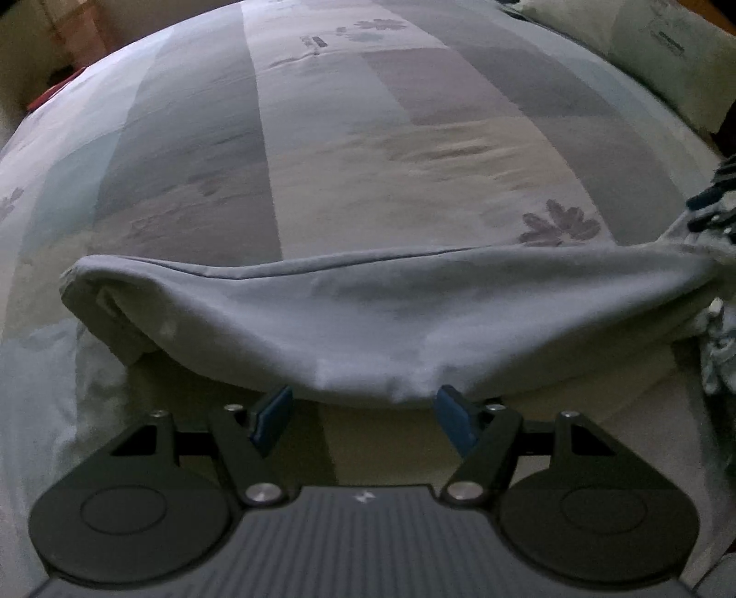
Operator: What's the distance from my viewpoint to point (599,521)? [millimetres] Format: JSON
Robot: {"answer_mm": 46}
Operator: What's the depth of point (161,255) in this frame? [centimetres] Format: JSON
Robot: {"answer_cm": 28}
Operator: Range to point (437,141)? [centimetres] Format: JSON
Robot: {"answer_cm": 34}
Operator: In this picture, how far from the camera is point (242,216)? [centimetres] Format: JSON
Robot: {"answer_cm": 30}
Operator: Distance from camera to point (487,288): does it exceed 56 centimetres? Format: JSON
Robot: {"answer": false}
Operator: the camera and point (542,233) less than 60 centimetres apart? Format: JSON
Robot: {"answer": true}
